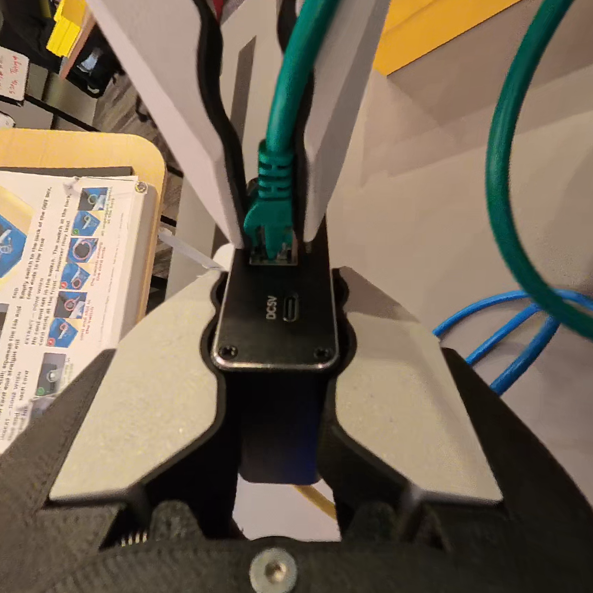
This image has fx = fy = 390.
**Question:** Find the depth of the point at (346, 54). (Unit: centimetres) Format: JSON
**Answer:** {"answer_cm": 8.3}

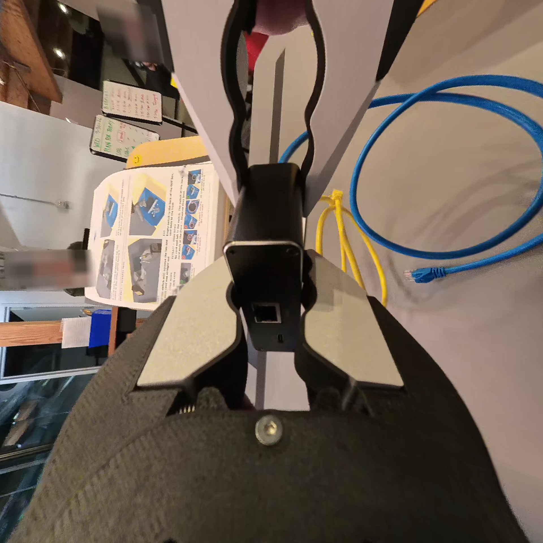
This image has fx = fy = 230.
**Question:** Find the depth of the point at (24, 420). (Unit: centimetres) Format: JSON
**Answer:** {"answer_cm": 350.0}

